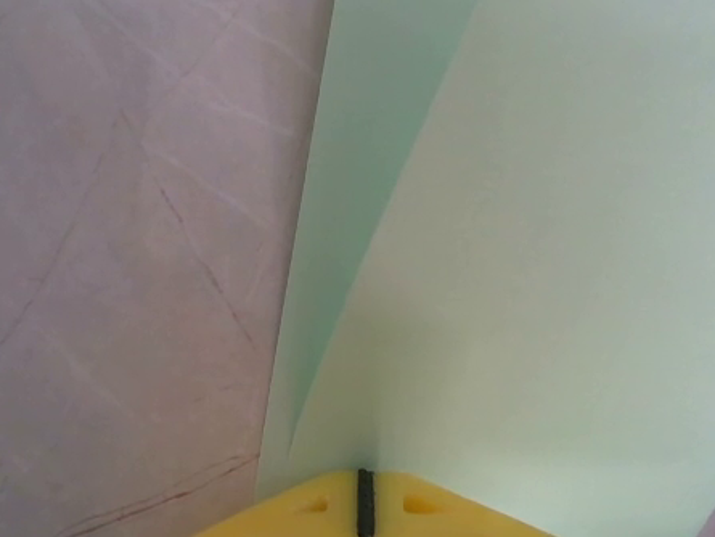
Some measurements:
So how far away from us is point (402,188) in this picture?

8.5 cm

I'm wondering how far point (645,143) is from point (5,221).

9.2 cm

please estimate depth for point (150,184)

7.0 cm

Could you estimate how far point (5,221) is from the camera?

6.5 cm

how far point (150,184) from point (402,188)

3.3 cm

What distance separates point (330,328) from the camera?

8.5 cm

